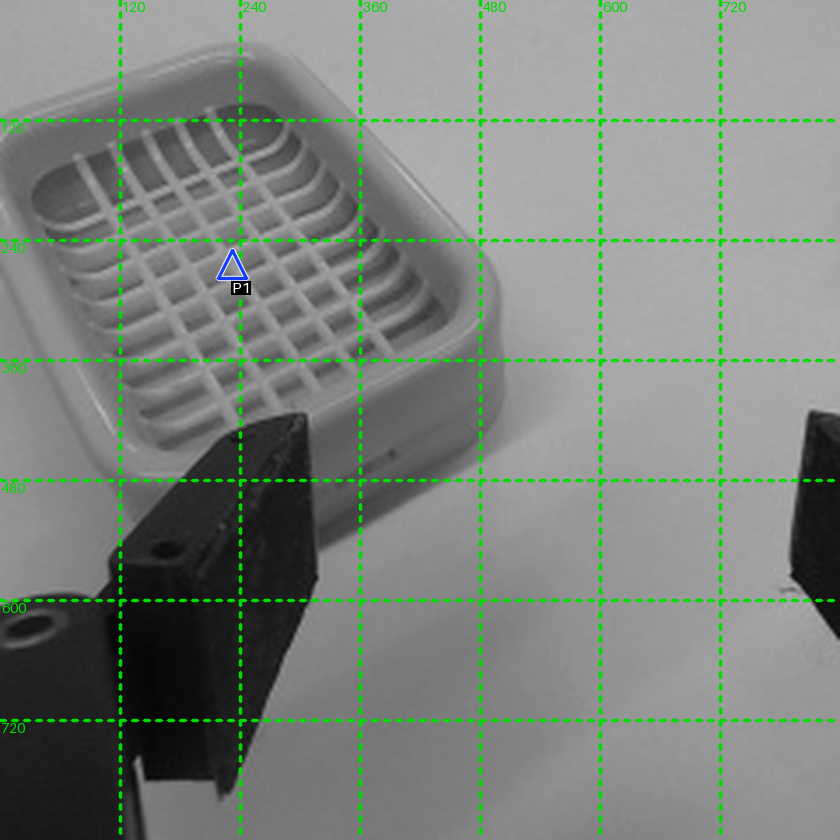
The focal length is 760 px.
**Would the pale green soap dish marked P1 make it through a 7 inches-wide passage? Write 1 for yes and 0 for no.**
1

